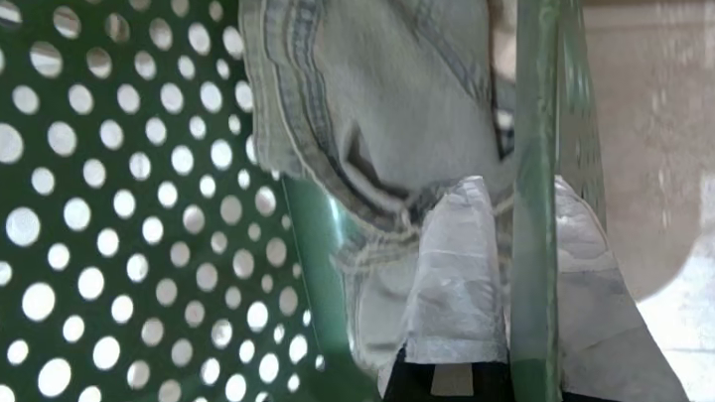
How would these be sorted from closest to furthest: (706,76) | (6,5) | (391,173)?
1. (6,5)
2. (391,173)
3. (706,76)

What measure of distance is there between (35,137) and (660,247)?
0.576 m

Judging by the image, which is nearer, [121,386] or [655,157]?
[121,386]

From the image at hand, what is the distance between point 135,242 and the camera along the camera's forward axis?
34.9 cm

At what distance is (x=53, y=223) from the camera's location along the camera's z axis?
1.010 ft

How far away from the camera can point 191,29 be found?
0.370 m

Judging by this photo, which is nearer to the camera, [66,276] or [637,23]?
[66,276]

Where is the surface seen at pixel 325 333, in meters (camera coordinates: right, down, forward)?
(-0.023, 0.097, 0.476)

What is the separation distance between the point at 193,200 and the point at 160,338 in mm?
80

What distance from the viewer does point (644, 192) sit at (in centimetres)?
65.3

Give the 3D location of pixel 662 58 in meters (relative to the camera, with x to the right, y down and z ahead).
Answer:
(0.327, -0.155, 0.652)

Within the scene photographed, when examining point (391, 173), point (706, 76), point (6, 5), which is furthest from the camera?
point (706, 76)

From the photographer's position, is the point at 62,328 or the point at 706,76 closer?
the point at 62,328

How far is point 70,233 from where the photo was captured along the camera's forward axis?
0.315 m

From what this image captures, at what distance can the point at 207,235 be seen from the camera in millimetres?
391

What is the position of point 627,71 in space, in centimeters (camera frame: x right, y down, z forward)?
(29.1, -14.1, 66.2)

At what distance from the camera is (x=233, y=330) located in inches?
15.91

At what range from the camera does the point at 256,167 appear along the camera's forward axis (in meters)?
0.414

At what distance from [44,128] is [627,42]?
22.73 inches

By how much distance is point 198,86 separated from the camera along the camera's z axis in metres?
0.380

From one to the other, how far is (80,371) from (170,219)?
3.64 inches

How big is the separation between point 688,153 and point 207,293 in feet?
1.681

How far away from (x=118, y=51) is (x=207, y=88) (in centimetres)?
5.4
